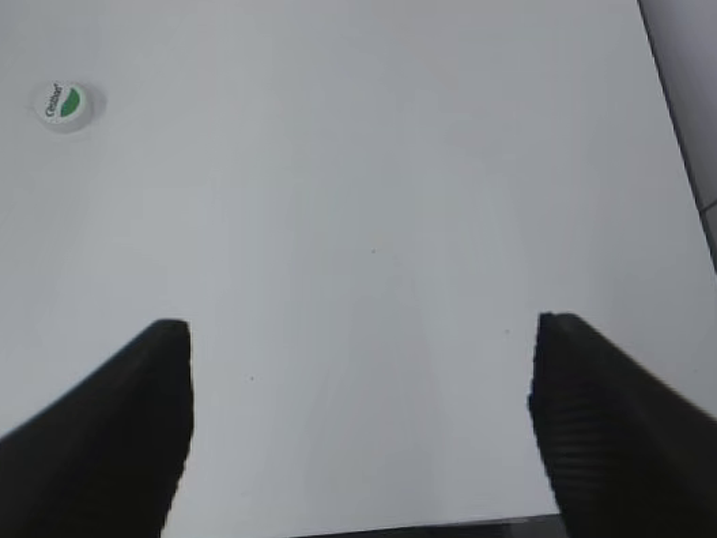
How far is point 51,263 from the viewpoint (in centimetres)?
38.1

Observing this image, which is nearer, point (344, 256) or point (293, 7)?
point (344, 256)

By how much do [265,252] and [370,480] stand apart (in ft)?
0.459

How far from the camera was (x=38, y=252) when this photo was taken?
0.382m

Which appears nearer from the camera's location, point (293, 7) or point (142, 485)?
point (142, 485)

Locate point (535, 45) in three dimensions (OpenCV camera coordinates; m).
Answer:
(0.126, -0.159, 0.467)

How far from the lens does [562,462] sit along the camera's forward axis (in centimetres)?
11.0

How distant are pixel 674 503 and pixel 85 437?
68 mm

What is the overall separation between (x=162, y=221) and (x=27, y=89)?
4.82 inches

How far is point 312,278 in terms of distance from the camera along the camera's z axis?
39.4 centimetres

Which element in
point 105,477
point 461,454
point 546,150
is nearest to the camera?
point 105,477

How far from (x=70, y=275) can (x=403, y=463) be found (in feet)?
0.692

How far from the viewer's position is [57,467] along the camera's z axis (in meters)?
0.076

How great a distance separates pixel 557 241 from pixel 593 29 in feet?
0.574

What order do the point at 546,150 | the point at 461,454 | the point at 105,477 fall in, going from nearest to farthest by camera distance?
1. the point at 105,477
2. the point at 461,454
3. the point at 546,150

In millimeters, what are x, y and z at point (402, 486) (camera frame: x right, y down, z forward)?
(23, 115, 363)

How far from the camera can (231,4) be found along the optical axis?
17.71 inches

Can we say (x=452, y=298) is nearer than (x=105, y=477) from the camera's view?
No

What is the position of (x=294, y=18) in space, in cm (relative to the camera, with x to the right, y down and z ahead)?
(-4.4, -17.2, 45.2)

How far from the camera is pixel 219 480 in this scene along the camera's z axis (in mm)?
354

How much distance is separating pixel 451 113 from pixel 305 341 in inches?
7.16

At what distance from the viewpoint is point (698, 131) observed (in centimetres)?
47.9

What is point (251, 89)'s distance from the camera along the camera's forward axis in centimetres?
43.1
